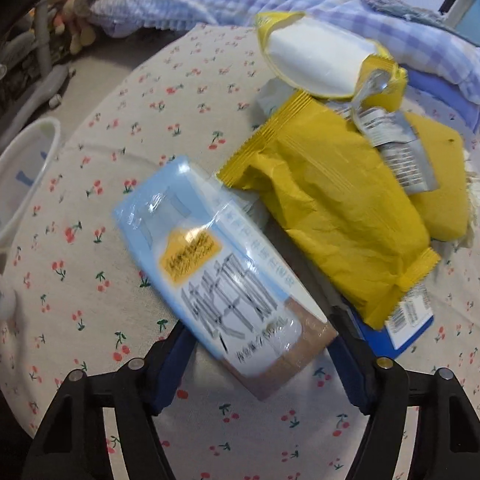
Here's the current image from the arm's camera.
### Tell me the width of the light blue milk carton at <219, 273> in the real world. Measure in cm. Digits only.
5.2

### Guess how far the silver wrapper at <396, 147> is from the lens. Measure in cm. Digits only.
9.8

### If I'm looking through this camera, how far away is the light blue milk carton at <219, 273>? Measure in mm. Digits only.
94

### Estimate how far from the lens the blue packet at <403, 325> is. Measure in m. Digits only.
0.111

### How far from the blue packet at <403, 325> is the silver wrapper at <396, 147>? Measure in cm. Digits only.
10.2

